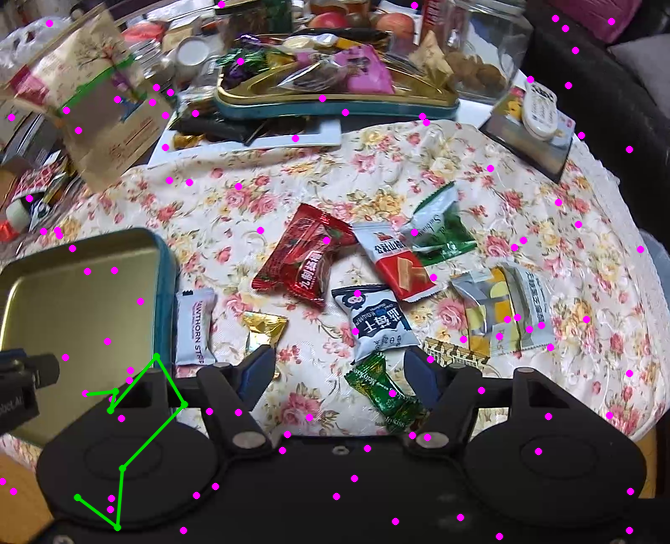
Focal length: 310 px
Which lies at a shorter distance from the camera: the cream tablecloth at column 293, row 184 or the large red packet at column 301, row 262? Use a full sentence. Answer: Checking the cream tablecloth at column 293, row 184 against the large red packet at column 301, row 262, the one with less depth is the large red packet.
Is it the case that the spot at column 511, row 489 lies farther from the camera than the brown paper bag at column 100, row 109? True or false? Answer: False.
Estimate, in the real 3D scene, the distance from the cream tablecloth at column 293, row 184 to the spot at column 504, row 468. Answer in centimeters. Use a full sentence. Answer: The straight-line distance between the cream tablecloth at column 293, row 184 and the spot at column 504, row 468 is 29.4 centimeters.
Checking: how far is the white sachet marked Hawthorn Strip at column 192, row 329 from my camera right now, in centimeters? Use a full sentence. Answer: The camera depth at the white sachet marked Hawthorn Strip at column 192, row 329 is 22.2 centimeters.
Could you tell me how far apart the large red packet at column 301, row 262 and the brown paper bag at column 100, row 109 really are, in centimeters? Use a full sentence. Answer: The straight-line distance between the large red packet at column 301, row 262 and the brown paper bag at column 100, row 109 is 32.5 centimeters.
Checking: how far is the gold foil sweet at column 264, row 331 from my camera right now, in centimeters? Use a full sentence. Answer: The gold foil sweet at column 264, row 331 is at a depth of 22.5 centimeters.
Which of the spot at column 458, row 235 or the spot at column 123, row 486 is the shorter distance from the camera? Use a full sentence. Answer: Weighing the spot at column 458, row 235 against the spot at column 123, row 486 for camera distance, the nearer is the spot at column 123, row 486.
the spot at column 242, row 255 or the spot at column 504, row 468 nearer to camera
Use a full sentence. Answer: In the comparison between the spot at column 242, row 255 and the spot at column 504, row 468, the closer to the camera is the spot at column 504, row 468.
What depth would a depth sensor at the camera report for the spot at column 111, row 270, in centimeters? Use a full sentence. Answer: In this image, the depth of the spot at column 111, row 270 is roughly 25.2 centimeters.
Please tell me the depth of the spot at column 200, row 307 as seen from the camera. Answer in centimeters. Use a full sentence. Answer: The distance between the lens and the spot at column 200, row 307 is 23.1 centimeters.
